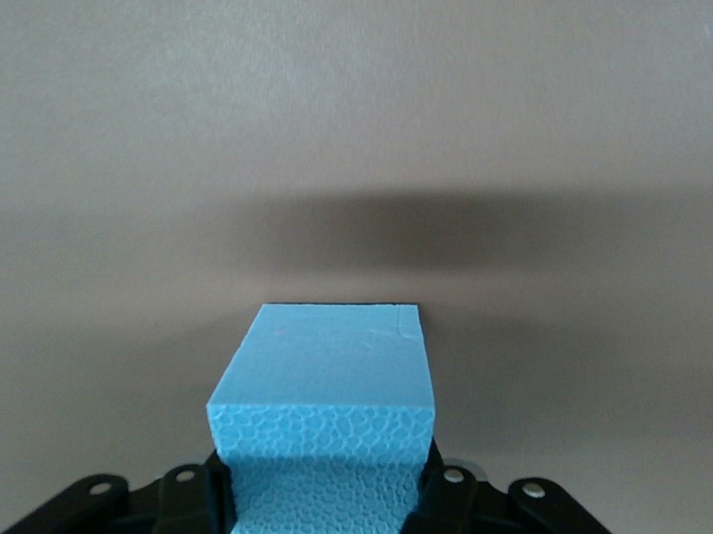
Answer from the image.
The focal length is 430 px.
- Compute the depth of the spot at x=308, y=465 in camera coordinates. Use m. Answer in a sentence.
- From the lens, the spot at x=308, y=465 is about 0.121 meters away.
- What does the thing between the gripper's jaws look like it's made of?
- Some kind of foam
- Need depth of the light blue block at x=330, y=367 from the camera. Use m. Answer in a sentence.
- From where the picture was taken, the light blue block at x=330, y=367 is about 0.129 meters away.
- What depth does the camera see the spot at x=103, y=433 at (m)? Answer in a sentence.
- Seen from the camera, the spot at x=103, y=433 lies at a depth of 0.185 meters.
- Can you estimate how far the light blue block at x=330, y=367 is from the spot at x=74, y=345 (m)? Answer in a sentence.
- Going straight from the spot at x=74, y=345 to the light blue block at x=330, y=367 covers 0.113 meters.
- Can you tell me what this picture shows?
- A light blue block with a bumpy-textured front is held between the black jaws of a gripper, in front of a plain grey surface with soft shadows on it.
